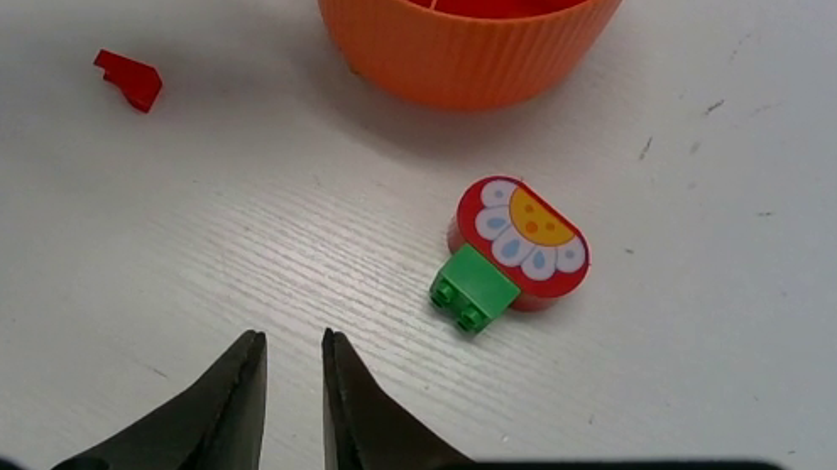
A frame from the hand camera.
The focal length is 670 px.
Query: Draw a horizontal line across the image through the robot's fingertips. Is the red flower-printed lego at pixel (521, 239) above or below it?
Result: above
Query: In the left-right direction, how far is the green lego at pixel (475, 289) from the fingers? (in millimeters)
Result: right 72
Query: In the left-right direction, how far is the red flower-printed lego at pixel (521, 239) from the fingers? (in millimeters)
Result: right 93
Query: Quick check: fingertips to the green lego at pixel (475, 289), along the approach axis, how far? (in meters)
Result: 0.093
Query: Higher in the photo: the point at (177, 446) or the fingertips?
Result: the fingertips
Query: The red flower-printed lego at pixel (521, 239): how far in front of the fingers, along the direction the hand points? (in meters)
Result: 0.114
